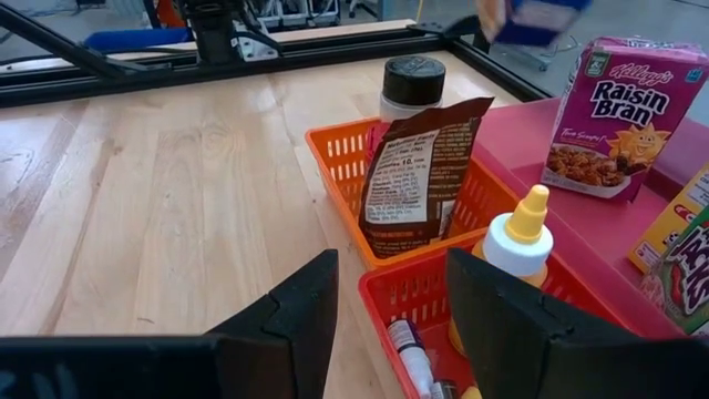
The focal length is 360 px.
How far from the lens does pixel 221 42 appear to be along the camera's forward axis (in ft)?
1.63

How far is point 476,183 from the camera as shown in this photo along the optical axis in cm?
26.2

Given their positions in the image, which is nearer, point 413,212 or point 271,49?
point 413,212

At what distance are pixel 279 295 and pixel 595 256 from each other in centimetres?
17.9

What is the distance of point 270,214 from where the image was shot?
308 mm

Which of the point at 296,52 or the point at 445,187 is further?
the point at 296,52

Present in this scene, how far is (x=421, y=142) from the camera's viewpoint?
0.20 meters

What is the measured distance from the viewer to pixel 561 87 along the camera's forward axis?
2409 mm

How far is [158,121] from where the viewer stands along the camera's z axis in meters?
0.43

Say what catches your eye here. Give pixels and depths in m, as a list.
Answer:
- yellow bottle (517,241): 0.152 m
- black-capped can (412,81): 0.245 m
- brown packet (419,175): 0.217 m
- Raisin Bran box (604,116): 0.274 m

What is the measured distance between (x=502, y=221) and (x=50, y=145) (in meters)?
0.47

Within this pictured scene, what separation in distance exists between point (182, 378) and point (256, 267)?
0.24 meters

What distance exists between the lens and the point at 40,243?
11.20 inches

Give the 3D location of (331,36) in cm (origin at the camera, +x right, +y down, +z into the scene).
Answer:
(-4.0, -27.4, 59.3)

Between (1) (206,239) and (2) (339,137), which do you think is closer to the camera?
(1) (206,239)

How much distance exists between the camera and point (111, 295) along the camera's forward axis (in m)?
0.25

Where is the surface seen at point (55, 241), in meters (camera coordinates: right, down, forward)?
(-0.243, 0.033, 0.286)

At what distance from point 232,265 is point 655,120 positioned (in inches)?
12.89
